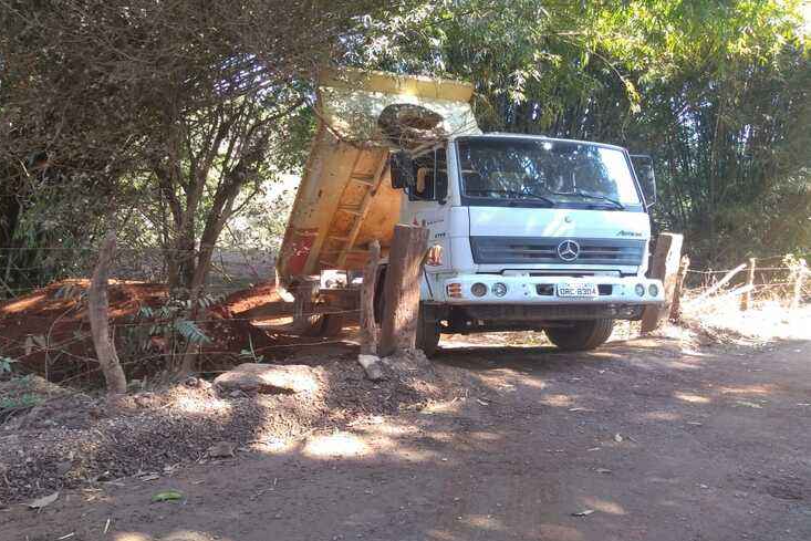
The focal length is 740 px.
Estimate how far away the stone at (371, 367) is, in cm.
554.7
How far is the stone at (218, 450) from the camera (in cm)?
441.0
